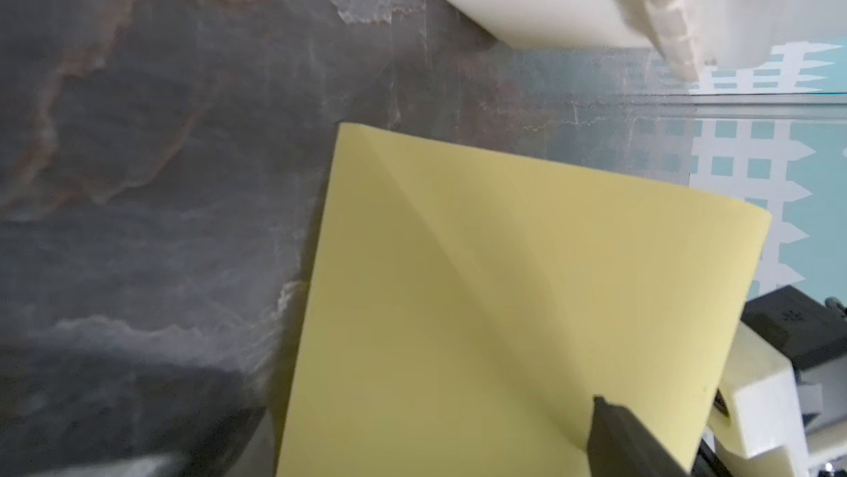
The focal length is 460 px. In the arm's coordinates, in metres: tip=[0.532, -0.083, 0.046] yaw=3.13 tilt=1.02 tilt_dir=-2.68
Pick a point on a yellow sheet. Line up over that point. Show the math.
Yellow sheet: pixel (519, 285)
Going straight down, the gripper lands at: (422, 439)
Offset right in the picture ≈ 0.015 m
Offset up in the picture ≈ 0.029 m
Picture right, in the arm's axes = (cos(yaw), sin(yaw)) = (cos(3.13), sin(3.13)) = (-1.000, 0.012)
Picture up, in the arm's axes = (-sin(yaw), cos(yaw)) = (-0.012, -1.000)
Move = offset right × picture right + offset up × picture up = 0.015 × (-1.000, 0.012) + 0.029 × (-0.012, -1.000) = (-0.015, -0.029) m
New position = tip + move = (0.532, -0.083) + (-0.015, -0.029) = (0.517, -0.112) m
Length of the move = √((-0.015)² + (-0.029)²) = 0.033 m
Lined up already (within 0.02 m)? 0.033 ≥ 0.02, so no
